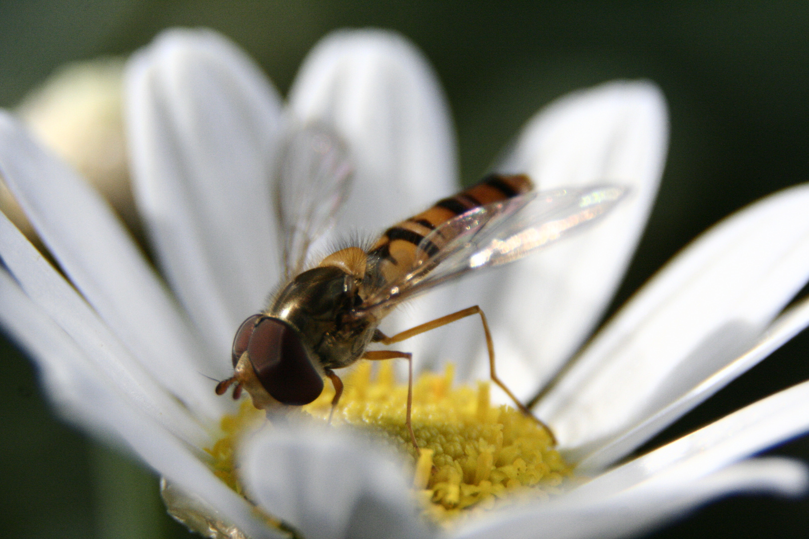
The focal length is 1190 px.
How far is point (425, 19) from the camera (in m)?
0.05
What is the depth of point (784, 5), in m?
0.04
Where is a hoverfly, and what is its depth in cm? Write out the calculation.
Position in the image: (381, 271)
Edges: (216, 387), (617, 186)
Apparent span = sqrt((617 - 216)**2 + (387 - 186)**2) = 449 px
Real span ~ 1.1 cm
Depth = focal length * real span / apparent span = 1190 * 1.1 / 449 = 2.9 cm
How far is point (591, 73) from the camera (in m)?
0.04
